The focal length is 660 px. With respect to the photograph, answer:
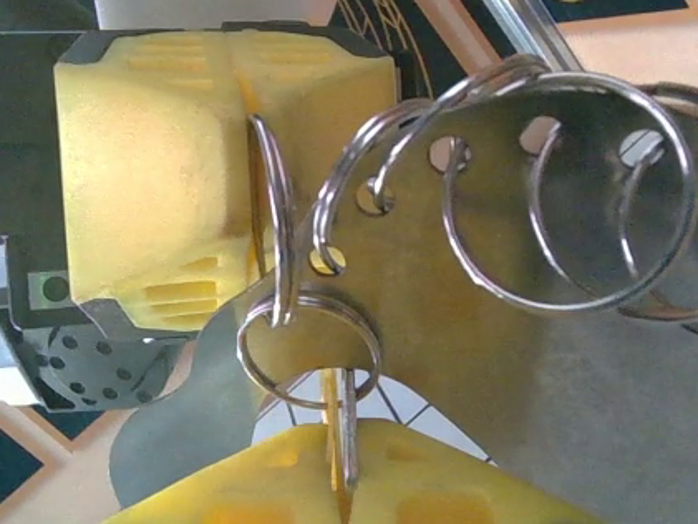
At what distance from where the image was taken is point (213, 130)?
73mm

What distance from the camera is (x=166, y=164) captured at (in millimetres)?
76

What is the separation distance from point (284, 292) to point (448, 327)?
3.4 centimetres

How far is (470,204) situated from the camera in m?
0.10

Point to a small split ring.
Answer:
(307,342)

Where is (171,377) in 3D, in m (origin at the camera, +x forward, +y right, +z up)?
(0.254, -0.069, -0.044)

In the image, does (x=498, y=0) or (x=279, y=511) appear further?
(x=498, y=0)

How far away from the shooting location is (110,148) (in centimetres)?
8.1

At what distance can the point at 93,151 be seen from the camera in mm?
82

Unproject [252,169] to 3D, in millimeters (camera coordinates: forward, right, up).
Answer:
(76, -11, 11)

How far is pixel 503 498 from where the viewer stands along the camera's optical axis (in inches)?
2.80

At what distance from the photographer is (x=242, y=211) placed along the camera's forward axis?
0.243ft

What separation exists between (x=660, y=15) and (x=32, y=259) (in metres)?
0.62

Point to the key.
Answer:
(344, 412)

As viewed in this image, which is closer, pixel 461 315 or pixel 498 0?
pixel 461 315

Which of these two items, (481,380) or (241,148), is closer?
(241,148)

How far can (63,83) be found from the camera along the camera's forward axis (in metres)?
0.09

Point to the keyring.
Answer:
(592, 305)

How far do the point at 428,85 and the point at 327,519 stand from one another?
2.502 ft

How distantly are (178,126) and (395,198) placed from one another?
0.103ft
